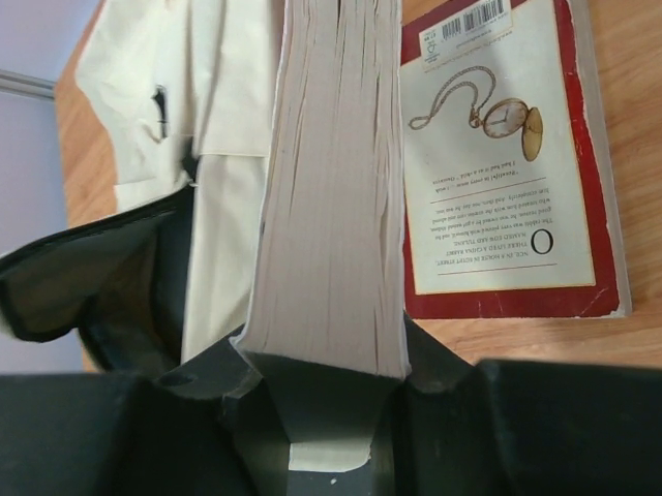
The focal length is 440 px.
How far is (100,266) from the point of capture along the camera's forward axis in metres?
0.363

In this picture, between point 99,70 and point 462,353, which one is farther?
point 99,70

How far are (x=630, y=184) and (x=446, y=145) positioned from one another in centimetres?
10.1

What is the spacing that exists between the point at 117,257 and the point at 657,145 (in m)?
0.373

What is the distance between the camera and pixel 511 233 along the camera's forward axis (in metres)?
0.246

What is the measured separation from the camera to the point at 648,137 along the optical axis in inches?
8.53

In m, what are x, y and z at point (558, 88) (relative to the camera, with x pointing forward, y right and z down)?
(0.225, 0.116, -0.082)

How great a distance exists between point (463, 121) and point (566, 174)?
0.229 feet

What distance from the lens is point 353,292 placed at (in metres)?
0.079

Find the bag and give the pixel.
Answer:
(228,103)

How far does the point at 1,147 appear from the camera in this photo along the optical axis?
834mm

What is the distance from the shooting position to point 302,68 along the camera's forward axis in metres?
0.094

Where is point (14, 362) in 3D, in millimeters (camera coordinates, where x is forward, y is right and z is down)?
(752, -541, 195)

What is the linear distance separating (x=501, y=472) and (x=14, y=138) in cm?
105.9

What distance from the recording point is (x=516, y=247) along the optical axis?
0.799 ft

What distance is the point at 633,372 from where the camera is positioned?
0.111 feet

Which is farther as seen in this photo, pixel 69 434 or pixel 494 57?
pixel 494 57

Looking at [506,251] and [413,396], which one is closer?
[413,396]
